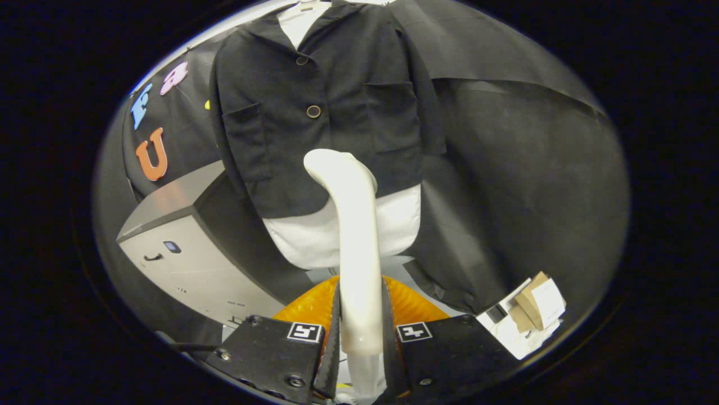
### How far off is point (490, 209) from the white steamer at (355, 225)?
63.7 cm

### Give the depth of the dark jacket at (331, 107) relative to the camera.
24.8 cm

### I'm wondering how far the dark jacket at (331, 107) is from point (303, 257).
35.6 cm

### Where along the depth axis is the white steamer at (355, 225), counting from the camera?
13.5 cm

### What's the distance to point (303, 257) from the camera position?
38.5 cm

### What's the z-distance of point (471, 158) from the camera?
54.1 cm

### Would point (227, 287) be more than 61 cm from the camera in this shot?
No

